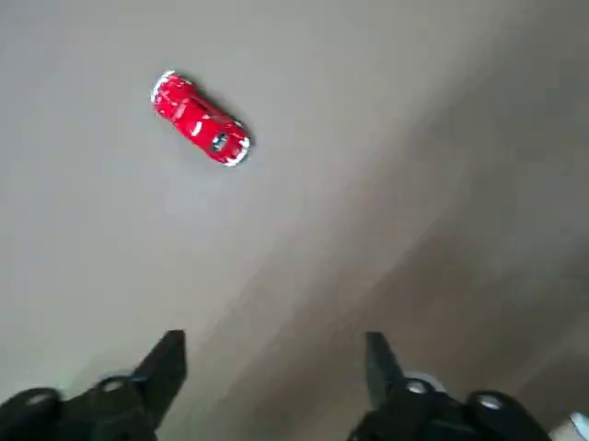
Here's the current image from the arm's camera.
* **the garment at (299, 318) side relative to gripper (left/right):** Garment not found
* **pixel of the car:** (200, 118)
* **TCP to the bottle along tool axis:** No bottle in view
